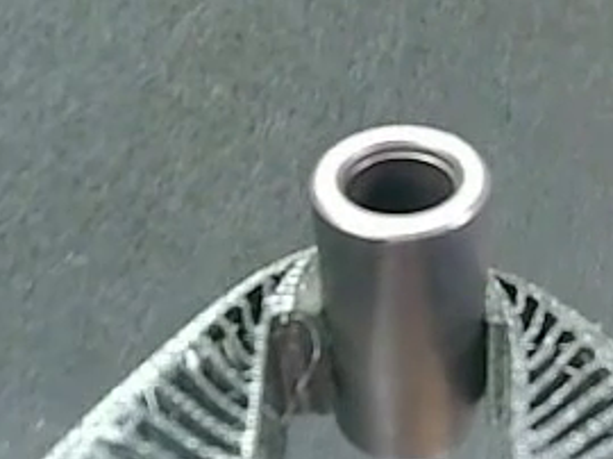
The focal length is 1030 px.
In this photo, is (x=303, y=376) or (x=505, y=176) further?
(x=505, y=176)

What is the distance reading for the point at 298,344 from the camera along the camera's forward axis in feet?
0.39

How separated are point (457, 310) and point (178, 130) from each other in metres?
0.12

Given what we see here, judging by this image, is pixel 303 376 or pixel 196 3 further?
pixel 196 3

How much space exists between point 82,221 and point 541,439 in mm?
131

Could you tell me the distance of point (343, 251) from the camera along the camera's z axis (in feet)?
0.36

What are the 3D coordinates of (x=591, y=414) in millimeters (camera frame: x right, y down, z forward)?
(28, 18, 100)

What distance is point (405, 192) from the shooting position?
0.12 metres

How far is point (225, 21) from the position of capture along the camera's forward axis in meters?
0.24

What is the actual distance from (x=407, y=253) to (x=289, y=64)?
141 mm

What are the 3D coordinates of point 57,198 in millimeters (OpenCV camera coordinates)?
(-48, -6, 210)

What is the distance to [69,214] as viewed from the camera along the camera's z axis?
210 millimetres

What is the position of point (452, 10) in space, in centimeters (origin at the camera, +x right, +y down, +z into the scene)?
(3.8, -5.7, 26.5)

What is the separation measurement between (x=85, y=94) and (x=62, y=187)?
2.2 cm

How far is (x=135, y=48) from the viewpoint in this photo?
228mm

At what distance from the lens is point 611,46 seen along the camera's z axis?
28.2 centimetres

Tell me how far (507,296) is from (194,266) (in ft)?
0.34

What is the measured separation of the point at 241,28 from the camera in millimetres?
239

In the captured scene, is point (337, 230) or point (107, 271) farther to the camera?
point (107, 271)

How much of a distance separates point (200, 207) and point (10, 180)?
0.122ft

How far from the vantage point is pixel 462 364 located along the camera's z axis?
0.392 feet
